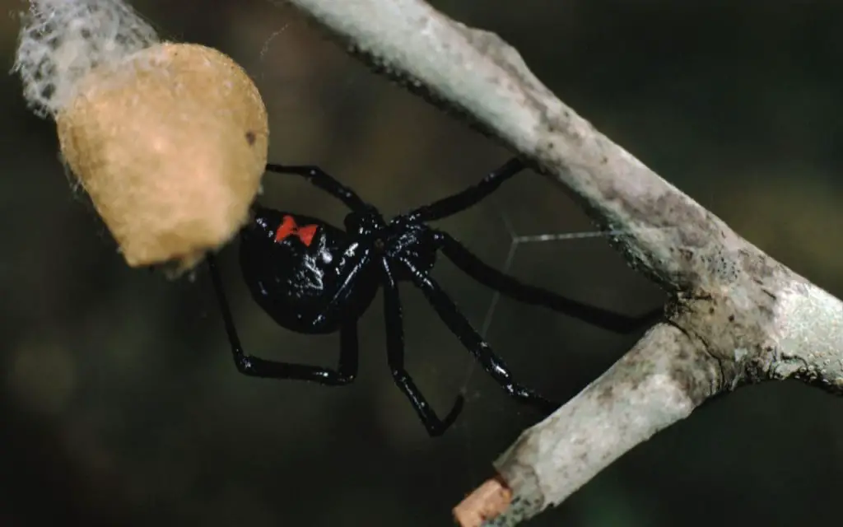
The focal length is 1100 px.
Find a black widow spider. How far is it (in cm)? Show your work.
Location: (366, 263)
Edges: (208, 259), (650, 320)
Span in the image = sqrt((650 - 208)^2 + (320 - 259)^2) = 446 px
True span: about 3.0 cm
Distance from the camera = focal length * true span / span in the image = 1100 * 3.0 / 446 = 7.4 cm
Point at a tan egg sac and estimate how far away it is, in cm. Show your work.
Location: (168, 151)
Edges: (156, 44), (181, 269)
Span in the image = sqrt((181 - 156)^2 + (269 - 44)^2) = 226 px
True span: about 1.1 cm
Distance from the camera = focal length * true span / span in the image = 1100 * 1.1 / 226 = 5.4 cm
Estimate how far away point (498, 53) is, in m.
0.05
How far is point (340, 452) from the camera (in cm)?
10.1
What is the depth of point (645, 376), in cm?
5.4
